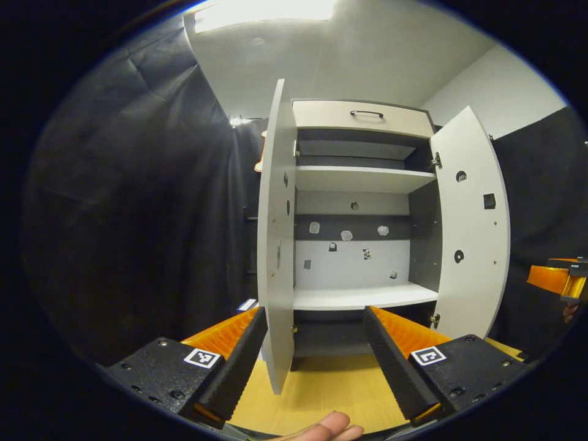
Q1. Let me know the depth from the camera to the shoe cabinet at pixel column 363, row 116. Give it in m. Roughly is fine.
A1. 0.56 m

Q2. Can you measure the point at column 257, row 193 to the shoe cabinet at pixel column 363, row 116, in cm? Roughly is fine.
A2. 70 cm

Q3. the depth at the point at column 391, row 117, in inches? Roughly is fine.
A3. 21 in

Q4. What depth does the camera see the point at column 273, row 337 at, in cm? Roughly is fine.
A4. 28 cm

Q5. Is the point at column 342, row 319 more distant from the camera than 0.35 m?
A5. yes

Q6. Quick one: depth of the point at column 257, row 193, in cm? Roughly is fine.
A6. 105 cm

